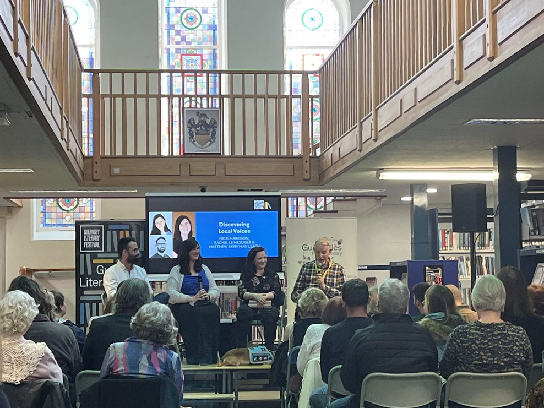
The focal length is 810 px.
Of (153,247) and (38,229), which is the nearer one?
(153,247)

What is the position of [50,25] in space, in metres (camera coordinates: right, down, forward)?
(-1.66, -1.34, 6.04)

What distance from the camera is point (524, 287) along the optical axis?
5187 mm

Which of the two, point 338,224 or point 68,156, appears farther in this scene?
point 338,224

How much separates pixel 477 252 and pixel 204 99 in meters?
5.08

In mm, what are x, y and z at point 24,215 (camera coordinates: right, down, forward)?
(-3986, 186, 12982)

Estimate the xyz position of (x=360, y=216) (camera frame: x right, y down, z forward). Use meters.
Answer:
(1.46, 0.21, 13.40)

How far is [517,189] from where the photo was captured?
7354mm

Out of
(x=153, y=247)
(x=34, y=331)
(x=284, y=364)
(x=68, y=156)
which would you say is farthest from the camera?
(x=153, y=247)

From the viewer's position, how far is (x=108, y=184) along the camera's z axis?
9256mm

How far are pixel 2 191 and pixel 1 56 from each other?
7.10m

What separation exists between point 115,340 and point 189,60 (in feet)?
29.2

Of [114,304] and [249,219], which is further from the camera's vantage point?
[249,219]

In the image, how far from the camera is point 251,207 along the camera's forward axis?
9185 millimetres

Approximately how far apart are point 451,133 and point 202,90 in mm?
7425

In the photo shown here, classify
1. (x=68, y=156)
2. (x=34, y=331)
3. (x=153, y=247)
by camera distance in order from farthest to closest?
(x=153, y=247), (x=68, y=156), (x=34, y=331)

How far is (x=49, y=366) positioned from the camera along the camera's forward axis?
374cm

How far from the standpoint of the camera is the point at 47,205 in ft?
43.1

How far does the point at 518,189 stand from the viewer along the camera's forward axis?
290 inches

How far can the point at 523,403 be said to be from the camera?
4.27 m

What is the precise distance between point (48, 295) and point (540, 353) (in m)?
3.10

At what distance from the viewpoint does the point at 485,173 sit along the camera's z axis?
9.33m

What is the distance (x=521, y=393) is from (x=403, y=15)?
3119mm
